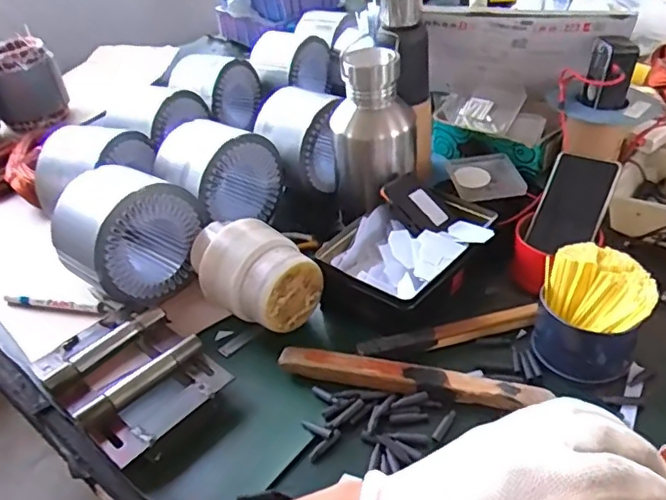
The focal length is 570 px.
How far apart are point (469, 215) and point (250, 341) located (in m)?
0.329

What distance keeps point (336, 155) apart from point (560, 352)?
41.5 cm

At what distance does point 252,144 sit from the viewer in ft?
2.619

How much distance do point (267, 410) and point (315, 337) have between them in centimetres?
11.6

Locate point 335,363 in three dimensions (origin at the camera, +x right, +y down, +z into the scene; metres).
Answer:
(0.003, 0.121, 0.604)

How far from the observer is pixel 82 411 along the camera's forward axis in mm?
546

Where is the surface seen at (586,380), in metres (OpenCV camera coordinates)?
(0.260, 0.134, 0.574)

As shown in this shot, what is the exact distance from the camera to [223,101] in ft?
3.432

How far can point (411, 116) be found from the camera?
0.792 metres

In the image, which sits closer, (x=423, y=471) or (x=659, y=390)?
(x=423, y=471)

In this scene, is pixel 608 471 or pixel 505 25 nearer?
pixel 608 471

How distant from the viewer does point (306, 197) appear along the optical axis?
85.0 centimetres

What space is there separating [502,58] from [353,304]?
486 millimetres

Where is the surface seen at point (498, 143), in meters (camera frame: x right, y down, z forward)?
(0.266, -0.170, 0.904)

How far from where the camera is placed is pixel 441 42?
962 millimetres

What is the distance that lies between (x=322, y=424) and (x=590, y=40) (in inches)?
25.19

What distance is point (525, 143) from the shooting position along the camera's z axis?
0.886m

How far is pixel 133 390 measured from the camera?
1.880 feet

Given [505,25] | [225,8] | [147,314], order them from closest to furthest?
[147,314] < [505,25] < [225,8]

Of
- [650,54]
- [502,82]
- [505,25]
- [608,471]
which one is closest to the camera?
[608,471]

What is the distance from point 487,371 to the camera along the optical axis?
1.969ft

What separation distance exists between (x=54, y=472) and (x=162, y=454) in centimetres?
122.5
